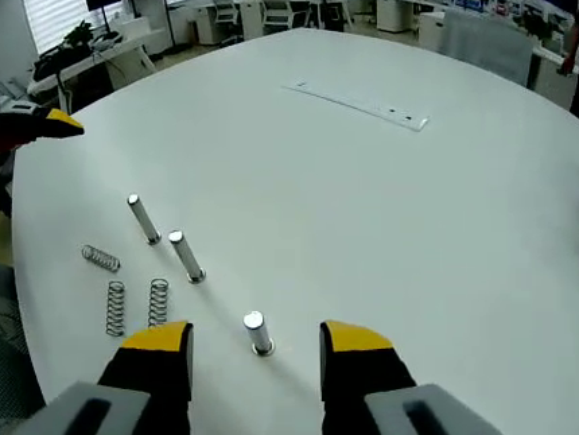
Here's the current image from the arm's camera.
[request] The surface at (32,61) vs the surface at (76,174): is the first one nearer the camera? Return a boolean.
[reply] False
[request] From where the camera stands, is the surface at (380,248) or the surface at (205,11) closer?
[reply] The surface at (380,248)
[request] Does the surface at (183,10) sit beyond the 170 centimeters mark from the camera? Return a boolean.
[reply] True
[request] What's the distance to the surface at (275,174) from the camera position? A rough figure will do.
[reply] About 34 centimeters
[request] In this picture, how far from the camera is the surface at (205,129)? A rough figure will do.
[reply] About 43 centimeters
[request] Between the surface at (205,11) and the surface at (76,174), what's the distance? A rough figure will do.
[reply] About 468 centimeters
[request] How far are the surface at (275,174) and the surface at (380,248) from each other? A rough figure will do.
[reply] About 16 centimeters
